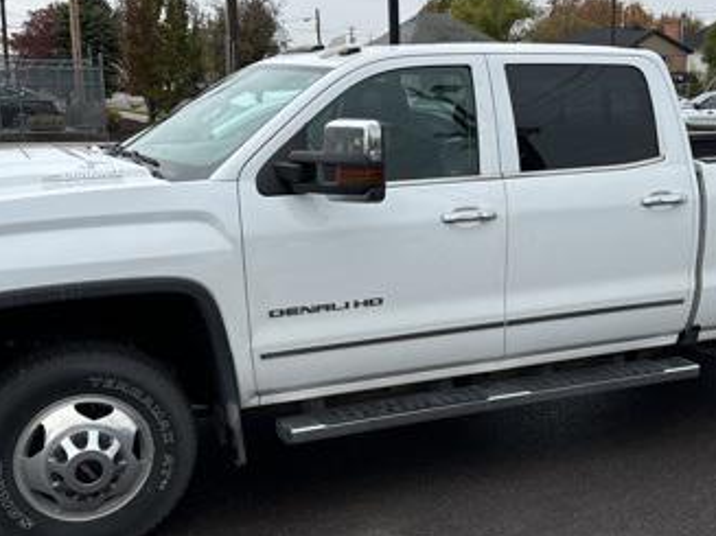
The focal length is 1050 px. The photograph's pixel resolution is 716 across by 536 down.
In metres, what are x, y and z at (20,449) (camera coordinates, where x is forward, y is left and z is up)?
(3.89, 1.22, -0.66)

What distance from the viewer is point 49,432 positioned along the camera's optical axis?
3.92 meters

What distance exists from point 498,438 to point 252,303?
6.10ft

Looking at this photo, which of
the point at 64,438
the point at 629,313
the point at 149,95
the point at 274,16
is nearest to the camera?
the point at 64,438

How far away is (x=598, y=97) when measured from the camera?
4.89 meters

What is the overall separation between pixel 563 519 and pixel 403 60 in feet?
6.75

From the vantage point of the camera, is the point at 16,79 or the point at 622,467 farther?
the point at 16,79

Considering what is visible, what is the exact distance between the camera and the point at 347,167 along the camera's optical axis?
3870 mm

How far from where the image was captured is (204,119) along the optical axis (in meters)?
4.95

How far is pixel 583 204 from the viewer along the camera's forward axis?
4658 mm

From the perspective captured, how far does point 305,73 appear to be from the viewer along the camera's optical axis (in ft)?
15.3

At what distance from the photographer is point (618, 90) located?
4.96m

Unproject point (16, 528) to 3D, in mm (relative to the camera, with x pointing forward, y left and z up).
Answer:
(3949, 1250, -956)

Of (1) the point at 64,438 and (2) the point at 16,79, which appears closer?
(1) the point at 64,438

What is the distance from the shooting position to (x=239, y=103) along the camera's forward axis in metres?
4.86

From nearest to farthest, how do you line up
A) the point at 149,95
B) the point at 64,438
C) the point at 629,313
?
the point at 64,438, the point at 629,313, the point at 149,95

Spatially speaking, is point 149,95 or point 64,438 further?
point 149,95

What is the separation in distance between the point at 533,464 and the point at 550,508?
0.53 m

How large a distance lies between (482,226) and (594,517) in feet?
4.30

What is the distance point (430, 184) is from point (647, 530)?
5.49 feet

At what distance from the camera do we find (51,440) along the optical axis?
3.92m

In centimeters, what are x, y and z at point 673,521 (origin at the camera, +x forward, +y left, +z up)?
(432, -131, -106)

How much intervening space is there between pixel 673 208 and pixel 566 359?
871mm
